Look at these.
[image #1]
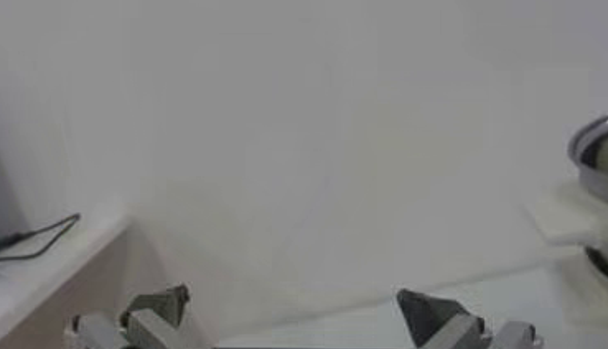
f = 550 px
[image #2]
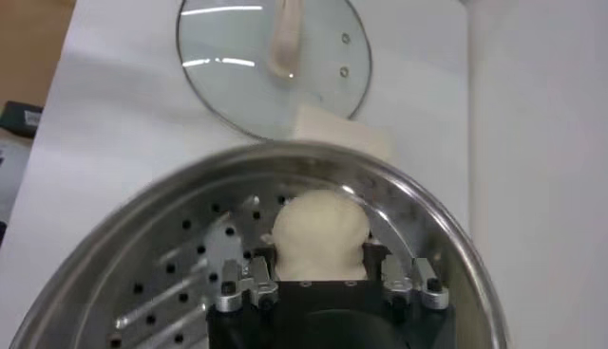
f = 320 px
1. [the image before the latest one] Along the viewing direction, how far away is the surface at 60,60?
68.5 cm.
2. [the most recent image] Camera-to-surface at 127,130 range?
35.3 cm.
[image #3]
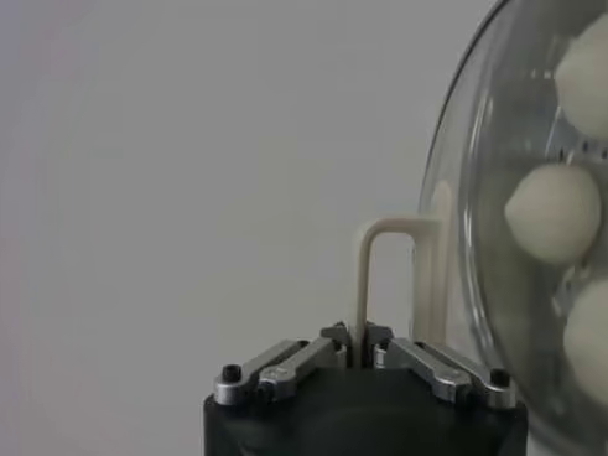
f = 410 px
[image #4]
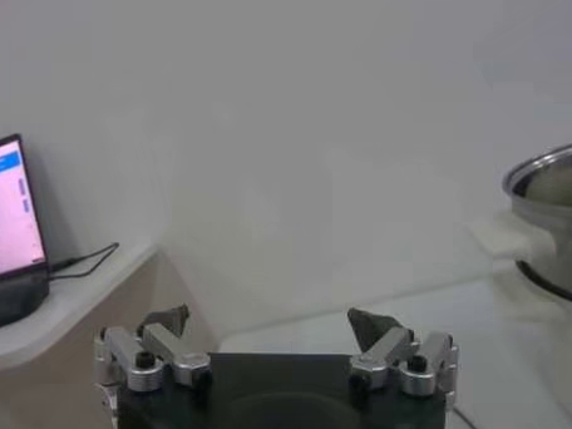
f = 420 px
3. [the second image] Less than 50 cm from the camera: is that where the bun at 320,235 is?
Yes.
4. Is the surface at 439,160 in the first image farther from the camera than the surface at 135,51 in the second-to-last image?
Yes.
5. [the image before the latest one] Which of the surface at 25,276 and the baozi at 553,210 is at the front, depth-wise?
The baozi at 553,210.
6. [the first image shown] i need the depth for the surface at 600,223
33.0 cm.
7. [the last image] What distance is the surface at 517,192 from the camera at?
40.2 cm.
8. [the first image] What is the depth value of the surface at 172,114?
68.4 cm.
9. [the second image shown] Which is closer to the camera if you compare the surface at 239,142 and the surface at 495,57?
The surface at 239,142.
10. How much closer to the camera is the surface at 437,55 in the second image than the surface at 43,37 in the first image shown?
20.6 cm.
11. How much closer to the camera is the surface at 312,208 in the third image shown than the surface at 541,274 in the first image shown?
13.9 cm.
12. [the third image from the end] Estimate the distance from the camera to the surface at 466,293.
22.5 cm.
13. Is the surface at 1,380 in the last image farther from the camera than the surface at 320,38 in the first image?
Yes.
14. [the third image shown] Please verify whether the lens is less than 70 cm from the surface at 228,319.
Yes.
